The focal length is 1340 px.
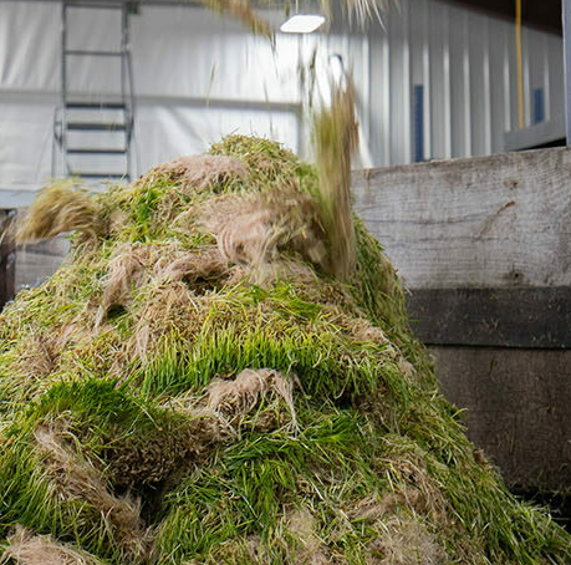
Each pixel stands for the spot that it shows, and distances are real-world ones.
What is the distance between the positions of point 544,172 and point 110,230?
80cm

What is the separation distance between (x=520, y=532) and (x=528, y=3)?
45.9ft

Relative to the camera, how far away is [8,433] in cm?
198

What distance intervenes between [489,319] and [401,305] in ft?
0.57

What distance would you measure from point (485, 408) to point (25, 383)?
2.95 feet

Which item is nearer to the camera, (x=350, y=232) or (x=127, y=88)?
(x=350, y=232)

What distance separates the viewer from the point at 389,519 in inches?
74.4

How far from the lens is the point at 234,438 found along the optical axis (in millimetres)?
1959

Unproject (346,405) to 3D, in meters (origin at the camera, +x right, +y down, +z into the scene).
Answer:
(0.09, 0.19, 2.09)

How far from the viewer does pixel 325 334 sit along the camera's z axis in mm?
2106

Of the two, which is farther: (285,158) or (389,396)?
(285,158)

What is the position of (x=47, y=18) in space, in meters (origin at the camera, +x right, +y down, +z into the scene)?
(-2.78, -3.09, 15.47)

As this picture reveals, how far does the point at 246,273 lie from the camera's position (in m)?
2.21

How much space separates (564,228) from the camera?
2368 mm

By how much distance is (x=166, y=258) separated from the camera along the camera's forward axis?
225 centimetres

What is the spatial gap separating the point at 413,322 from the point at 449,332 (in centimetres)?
10

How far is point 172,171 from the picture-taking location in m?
2.52

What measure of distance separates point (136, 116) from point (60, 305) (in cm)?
1364

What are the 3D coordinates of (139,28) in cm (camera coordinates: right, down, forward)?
(-174, -304, 1585)

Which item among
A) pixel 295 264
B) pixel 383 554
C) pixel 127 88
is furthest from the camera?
pixel 127 88

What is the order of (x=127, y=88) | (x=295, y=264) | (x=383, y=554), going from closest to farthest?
1. (x=383, y=554)
2. (x=295, y=264)
3. (x=127, y=88)

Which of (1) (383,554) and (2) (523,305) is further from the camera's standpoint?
(2) (523,305)

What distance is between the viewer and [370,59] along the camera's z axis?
16.8 m
